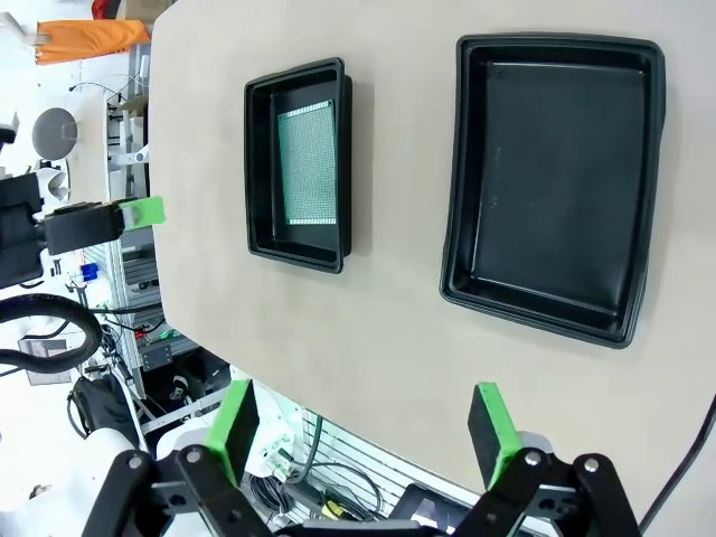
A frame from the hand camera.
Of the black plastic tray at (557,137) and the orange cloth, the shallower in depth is the black plastic tray.
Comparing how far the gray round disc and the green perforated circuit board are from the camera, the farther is the gray round disc.
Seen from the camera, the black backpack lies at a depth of 147.4 cm.
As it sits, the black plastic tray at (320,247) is 3.0 cm tall.
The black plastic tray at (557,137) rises 3.1 cm from the work surface.
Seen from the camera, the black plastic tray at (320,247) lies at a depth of 39.9 cm.
